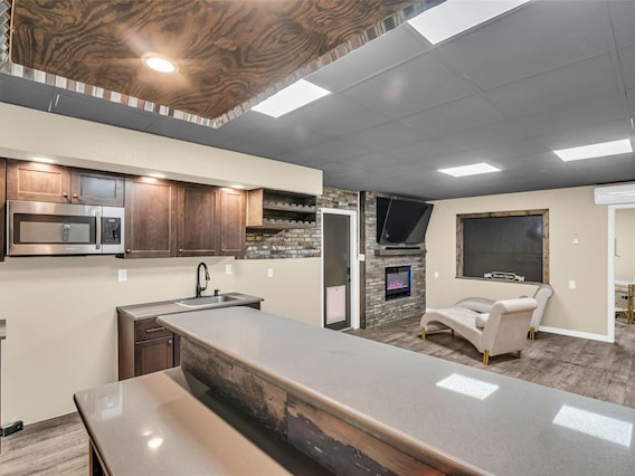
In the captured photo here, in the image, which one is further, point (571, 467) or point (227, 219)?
point (227, 219)

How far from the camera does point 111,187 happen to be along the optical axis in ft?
10.2

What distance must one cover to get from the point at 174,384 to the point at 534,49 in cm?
264

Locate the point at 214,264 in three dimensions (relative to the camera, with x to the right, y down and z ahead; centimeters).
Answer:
(-122, 31, 406)

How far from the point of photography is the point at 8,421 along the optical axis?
2766 mm

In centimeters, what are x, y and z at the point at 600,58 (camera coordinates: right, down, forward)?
(152, -96, 181)

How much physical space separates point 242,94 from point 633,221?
9.52m

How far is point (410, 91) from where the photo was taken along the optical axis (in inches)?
87.0

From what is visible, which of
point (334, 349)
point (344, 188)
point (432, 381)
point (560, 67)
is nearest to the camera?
point (432, 381)

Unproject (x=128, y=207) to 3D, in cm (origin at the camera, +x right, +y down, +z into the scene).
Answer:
(-177, -29, 321)

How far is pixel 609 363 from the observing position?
4438 millimetres

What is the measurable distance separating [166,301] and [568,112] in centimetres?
399

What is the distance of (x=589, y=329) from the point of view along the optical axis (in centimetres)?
554

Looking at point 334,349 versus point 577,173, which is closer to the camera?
point 334,349

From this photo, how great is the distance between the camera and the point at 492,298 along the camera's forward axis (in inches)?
259

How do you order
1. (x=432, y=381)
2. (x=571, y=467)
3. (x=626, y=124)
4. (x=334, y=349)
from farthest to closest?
(x=626, y=124)
(x=334, y=349)
(x=432, y=381)
(x=571, y=467)

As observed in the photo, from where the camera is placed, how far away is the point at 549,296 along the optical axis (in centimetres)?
572

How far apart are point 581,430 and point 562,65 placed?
6.24ft

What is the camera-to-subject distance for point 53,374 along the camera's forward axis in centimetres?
296

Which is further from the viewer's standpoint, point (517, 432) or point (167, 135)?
point (167, 135)

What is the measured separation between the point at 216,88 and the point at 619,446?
1589 mm

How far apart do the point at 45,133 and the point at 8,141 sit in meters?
0.23

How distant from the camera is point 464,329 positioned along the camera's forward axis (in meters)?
4.86
